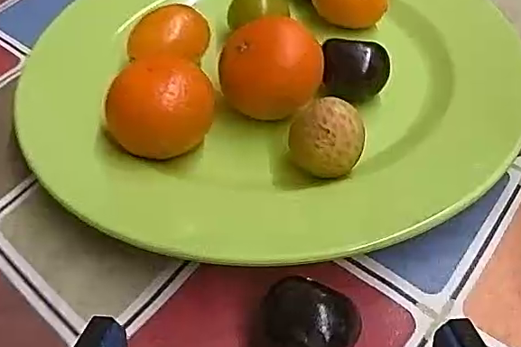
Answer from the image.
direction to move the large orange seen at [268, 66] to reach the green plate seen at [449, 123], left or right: right
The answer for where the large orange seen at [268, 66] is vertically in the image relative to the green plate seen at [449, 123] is up.
